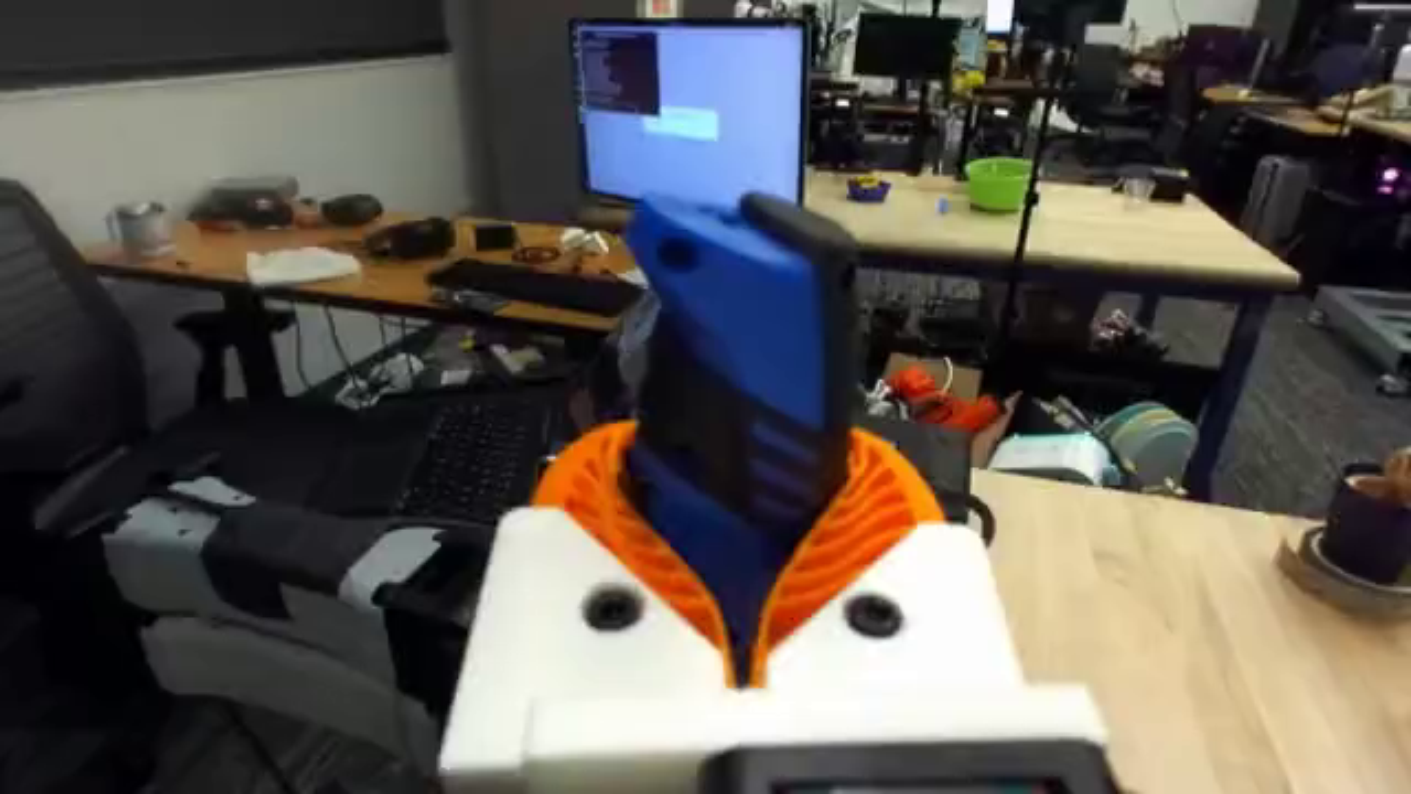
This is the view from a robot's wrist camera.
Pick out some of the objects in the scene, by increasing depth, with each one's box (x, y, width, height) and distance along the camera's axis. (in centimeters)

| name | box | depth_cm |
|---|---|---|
| black office chair | [0, 181, 487, 591] | 41.5 |
| black keyboard | [397, 399, 154, 128] | 86.0 |
| computer monitor | [571, 20, 238, 187] | 146.1 |
| black keyboard | [428, 258, 214, 60] | 158.9 |
| white cloth | [247, 247, 115, 40] | 171.9 |
| metal mug | [108, 201, 68, 59] | 173.8 |
| green bowl | [966, 157, 68, 55] | 236.9 |
| clear plastic cup | [1122, 176, 33, 31] | 265.9 |
| computer monitor | [853, 13, 106, 66] | 471.0 |
| black office chair | [1184, 106, 70, 117] | 504.9 |
| black office chair | [1153, 53, 46, 115] | 541.8 |
| computer monitor | [1182, 24, 83, 58] | 550.6 |
| black office chair | [1065, 44, 88, 121] | 576.0 |

